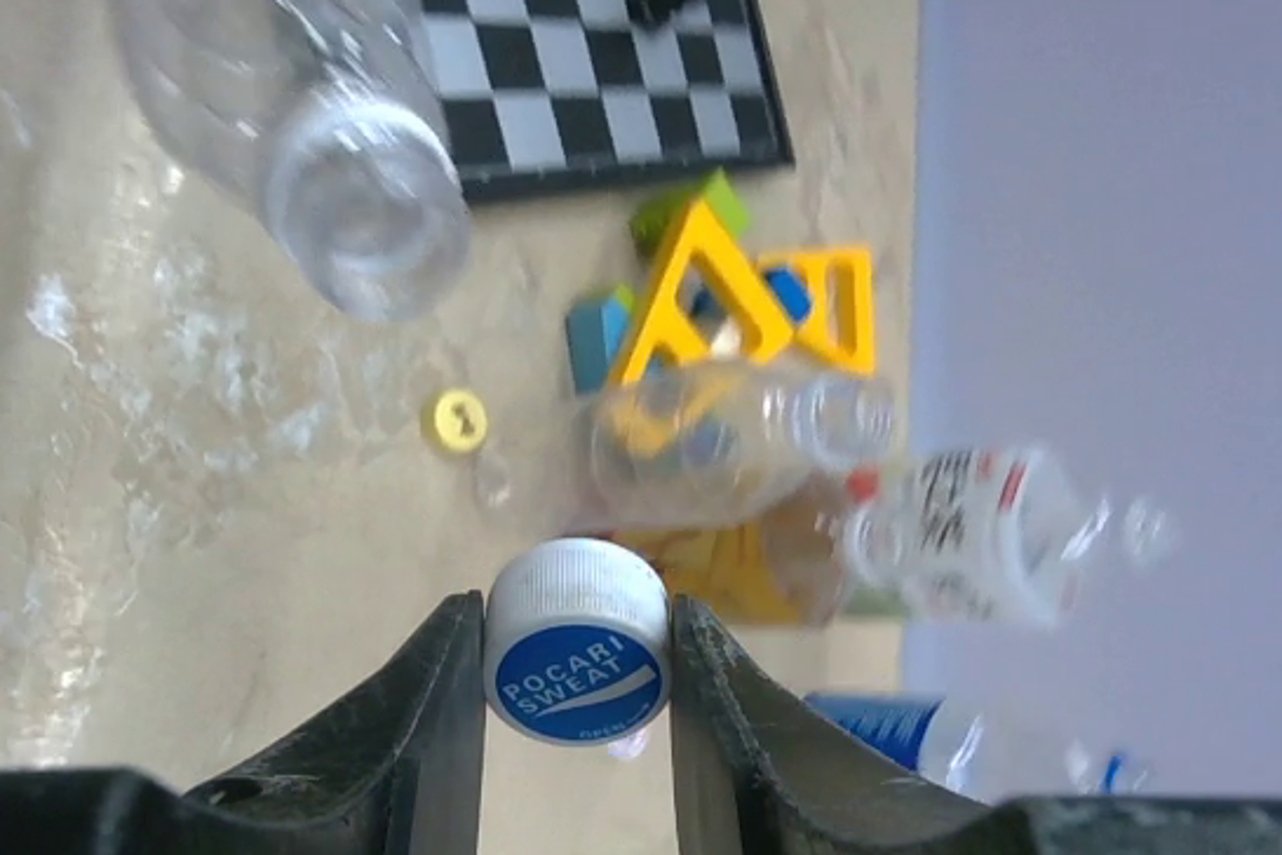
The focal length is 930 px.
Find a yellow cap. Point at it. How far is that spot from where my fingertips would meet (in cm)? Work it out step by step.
Where the fingertips would meet: at (580, 619), depth ≈ 14.9 cm
Yellow cap: at (454, 416), depth ≈ 43.0 cm
Ahead = object depth − fingertip depth = 43.0 − 14.9 = 28.1 cm
Right of the fingertips ≈ -6.1 cm
Down from the fingertips ≈ -6.0 cm
Straight-line distance = √(ahead² + right² + down²) = √(28.1² + (-6.1)² + (-6.0)²) = 29.4 cm
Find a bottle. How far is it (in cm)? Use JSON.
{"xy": [271, 48], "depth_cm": 14.1}
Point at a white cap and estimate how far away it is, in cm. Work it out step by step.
Location: (578, 609)
Edge pixels: (576, 539), (576, 745)
Apparent size = 745 − 539 = 206 px
Actual size ≈ 3.0 cm
Distance from the camera = focal length × actual size ÷ apparent size = 930 × 3.0 ÷ 206 = 13.5 cm
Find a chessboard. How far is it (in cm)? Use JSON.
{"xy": [567, 99], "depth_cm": 47.2}
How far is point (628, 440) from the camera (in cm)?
35.3
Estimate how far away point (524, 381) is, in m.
0.47
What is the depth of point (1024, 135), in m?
0.69
